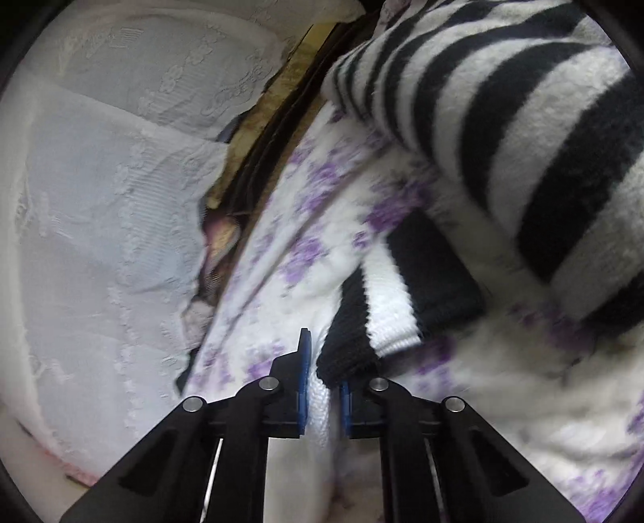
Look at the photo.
nearest to cam (pixel (348, 428)|pixel (168, 227)) = pixel (348, 428)
pixel (312, 375) depth (centimetres) = 9.3
d(pixel (126, 292), pixel (425, 166)) (centimetres) = 48.5
pixel (417, 192) depth (from camera) (centimetres) = 9.7
more remote of pixel (425, 166) and pixel (126, 292) = pixel (126, 292)
